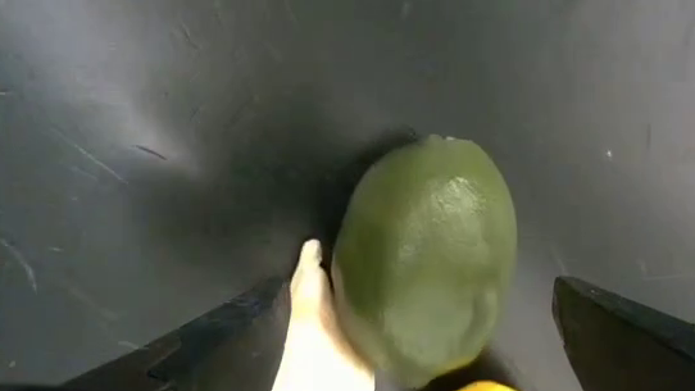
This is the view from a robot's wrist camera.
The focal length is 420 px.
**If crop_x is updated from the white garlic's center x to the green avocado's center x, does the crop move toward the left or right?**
Right.

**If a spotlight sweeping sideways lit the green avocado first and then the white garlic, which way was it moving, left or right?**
Left.

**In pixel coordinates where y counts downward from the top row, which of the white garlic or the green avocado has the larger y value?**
The white garlic.

